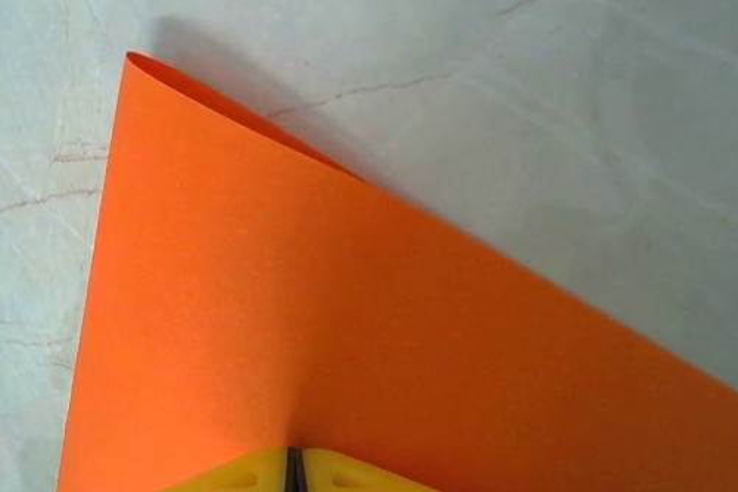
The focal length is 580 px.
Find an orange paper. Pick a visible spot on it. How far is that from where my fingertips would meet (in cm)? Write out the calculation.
Where the fingertips would meet: at (297, 478), depth: about 9.3 cm
Orange paper: at (276, 302), depth: about 8.3 cm
Ahead = object depth - fingertip depth = 8.3 - 9.3 = -1.0 cm
Right of the fingertips: about -0.3 cm
Down from the fingertips: about -2.9 cm
Straight-line distance = sqrt(ahead^2 + right^2 + down^2) = sqrt((-1.0)^2 + (-0.3)^2 + (-2.9)^2) = 3.1 cm
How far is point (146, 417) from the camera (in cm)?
10.7
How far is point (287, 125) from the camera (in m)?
0.07
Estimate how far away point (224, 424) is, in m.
0.10
